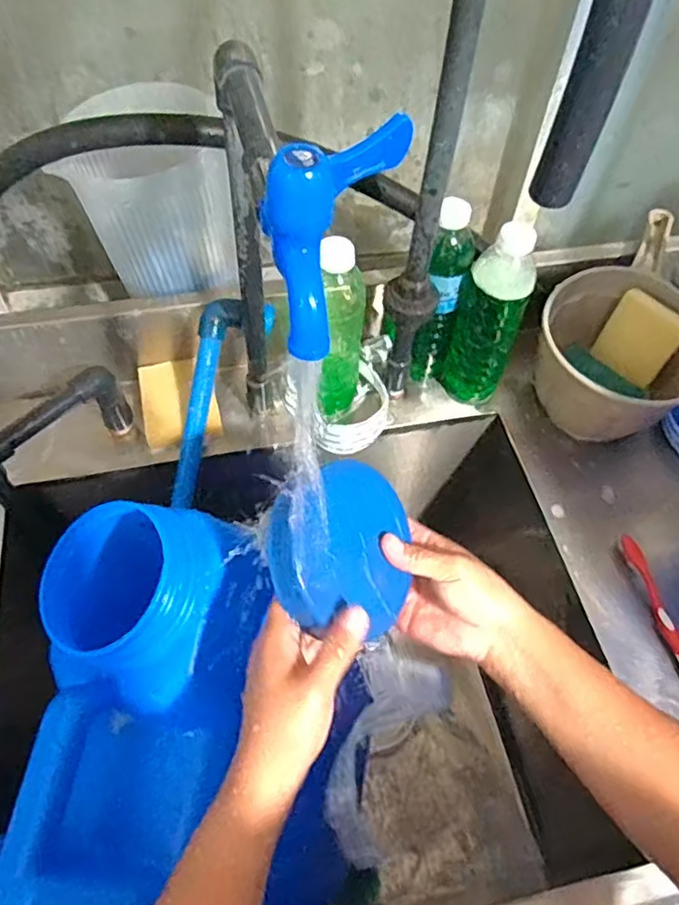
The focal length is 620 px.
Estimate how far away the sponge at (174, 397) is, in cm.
66.8
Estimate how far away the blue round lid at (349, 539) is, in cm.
41.9
